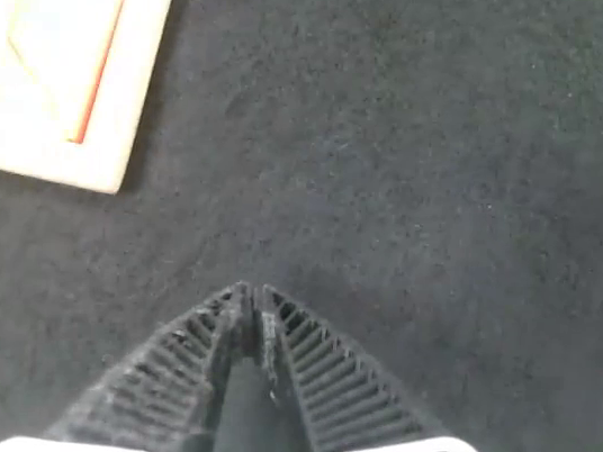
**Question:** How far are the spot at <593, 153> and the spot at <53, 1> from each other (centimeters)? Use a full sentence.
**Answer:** Measured point to point, the spot at <593, 153> and the spot at <53, 1> are 16.5 centimeters apart.

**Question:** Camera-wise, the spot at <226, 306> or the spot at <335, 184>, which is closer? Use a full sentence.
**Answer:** Of the spot at <226, 306> and the spot at <335, 184>, the one in front from the camera's view is the spot at <226, 306>.

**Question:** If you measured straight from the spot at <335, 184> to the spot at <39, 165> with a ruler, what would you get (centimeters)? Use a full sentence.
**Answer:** The distance of the spot at <335, 184> from the spot at <39, 165> is about 8.1 centimeters.

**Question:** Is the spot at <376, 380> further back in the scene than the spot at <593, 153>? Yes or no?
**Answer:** no

